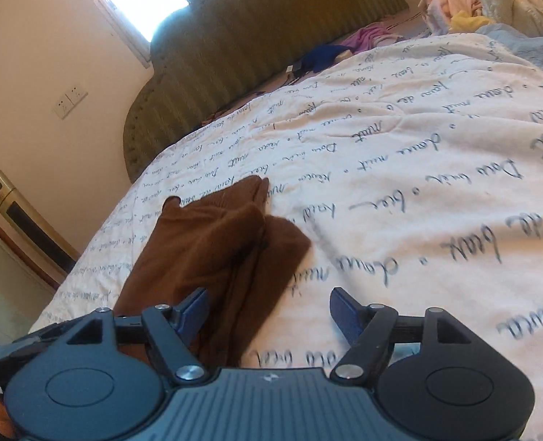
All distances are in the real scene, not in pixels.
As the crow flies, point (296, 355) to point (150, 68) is 127.8 cm.
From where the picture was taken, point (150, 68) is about 100.0 cm away.
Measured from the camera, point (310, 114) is 41.6 cm away.
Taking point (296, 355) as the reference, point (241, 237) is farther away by 4.9 cm.
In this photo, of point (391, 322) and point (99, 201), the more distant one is point (99, 201).
